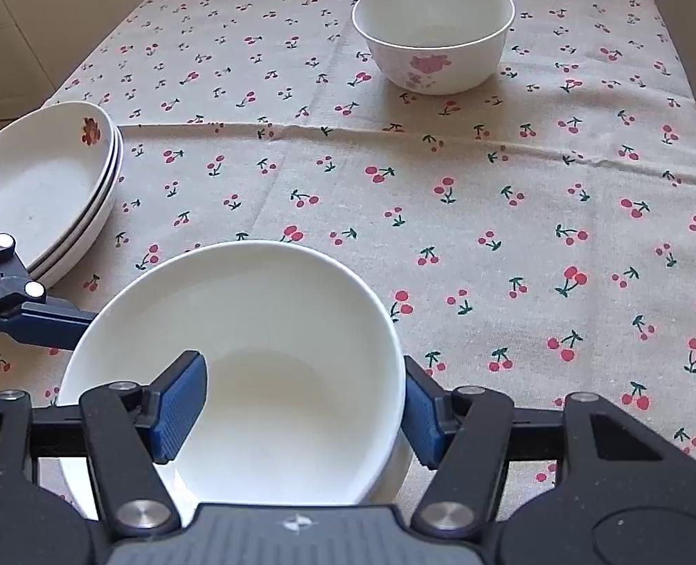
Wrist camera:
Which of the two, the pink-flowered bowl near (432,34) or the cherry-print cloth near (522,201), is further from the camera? the pink-flowered bowl
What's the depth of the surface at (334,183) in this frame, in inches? 11.8in
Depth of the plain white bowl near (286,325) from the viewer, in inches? 6.4in
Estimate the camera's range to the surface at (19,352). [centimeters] 27.1cm
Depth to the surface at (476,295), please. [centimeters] 24.6cm
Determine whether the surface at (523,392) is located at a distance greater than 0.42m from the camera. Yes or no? no
